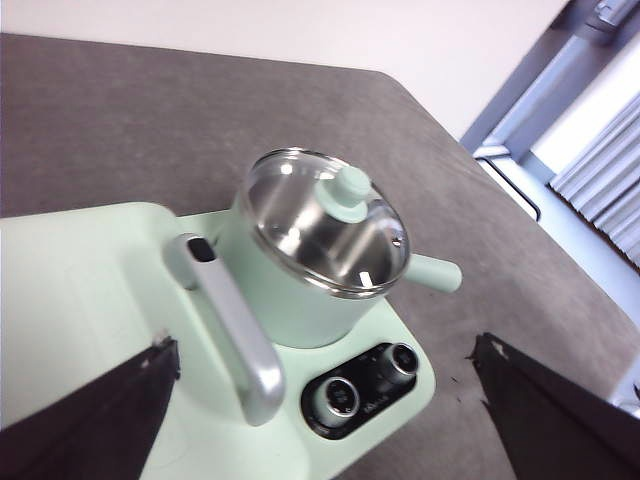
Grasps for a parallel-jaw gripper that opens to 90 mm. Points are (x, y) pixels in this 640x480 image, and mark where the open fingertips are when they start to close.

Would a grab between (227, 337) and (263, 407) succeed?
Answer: No

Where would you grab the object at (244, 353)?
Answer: [[177, 344], [260, 315]]

